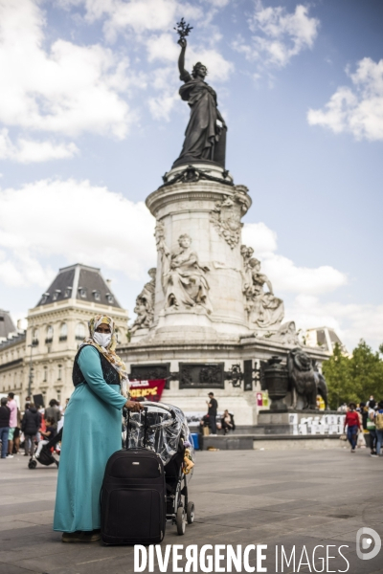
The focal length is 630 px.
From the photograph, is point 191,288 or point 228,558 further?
point 191,288

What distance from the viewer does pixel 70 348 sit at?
7594cm

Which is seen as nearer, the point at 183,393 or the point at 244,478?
the point at 244,478

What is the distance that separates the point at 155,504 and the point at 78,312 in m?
74.3

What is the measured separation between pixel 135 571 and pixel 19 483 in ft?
21.6

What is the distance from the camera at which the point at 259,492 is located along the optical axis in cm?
870

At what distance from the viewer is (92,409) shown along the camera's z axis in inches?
231

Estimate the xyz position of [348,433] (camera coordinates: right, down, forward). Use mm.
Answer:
(5045, 4736, 20203)

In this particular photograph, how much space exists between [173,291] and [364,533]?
20.5 metres

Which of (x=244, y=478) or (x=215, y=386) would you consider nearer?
(x=244, y=478)

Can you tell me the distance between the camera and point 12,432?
68.5ft

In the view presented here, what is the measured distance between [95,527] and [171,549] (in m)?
0.78

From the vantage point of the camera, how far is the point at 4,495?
346 inches

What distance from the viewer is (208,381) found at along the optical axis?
964 inches

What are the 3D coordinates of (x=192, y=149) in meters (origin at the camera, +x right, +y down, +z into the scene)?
(0.07, -6.64, 30.30)

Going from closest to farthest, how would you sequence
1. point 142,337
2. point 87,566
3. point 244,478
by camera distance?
point 87,566 → point 244,478 → point 142,337

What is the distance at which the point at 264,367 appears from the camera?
24812mm

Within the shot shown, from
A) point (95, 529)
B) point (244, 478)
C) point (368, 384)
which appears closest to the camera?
point (95, 529)

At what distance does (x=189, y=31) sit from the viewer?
104ft

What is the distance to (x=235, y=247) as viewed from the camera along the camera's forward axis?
92.0 ft

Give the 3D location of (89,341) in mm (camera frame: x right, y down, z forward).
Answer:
(-998, 530, 6137)

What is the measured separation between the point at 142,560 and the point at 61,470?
1.26m

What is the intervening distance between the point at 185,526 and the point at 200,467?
7599 millimetres
